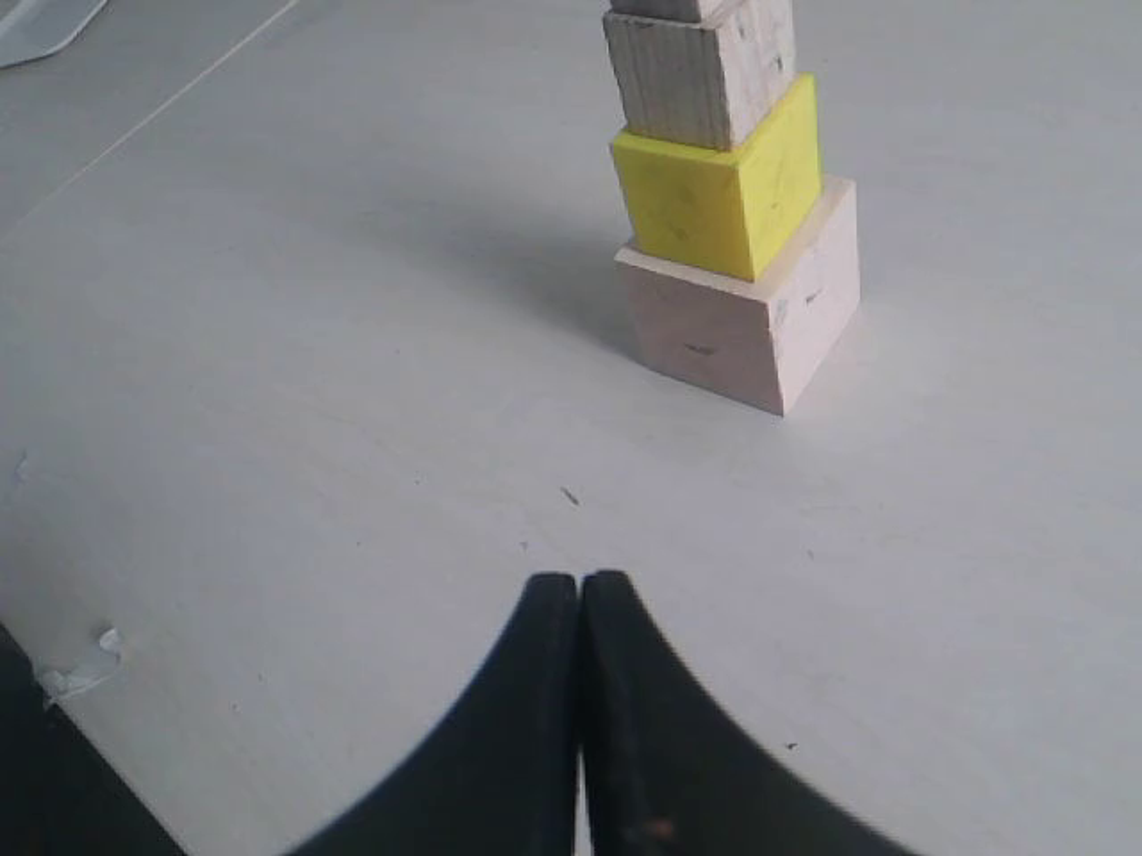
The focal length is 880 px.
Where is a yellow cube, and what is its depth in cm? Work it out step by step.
Position in the image: (707, 209)
Edge pixels: (631, 223), (820, 163)
Size in pixels = √((820 − 631)² + (223 − 163)²) = 198 px
Physical size ≈ 8.3 cm
Distance = focal length × physical size / size in pixels = 880 × 8.3 / 198 = 36.9 cm
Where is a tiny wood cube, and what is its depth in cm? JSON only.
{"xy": [743, 339], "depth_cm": 38.3}
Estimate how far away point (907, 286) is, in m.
0.446
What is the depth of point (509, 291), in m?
0.531
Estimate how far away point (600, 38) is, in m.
0.683
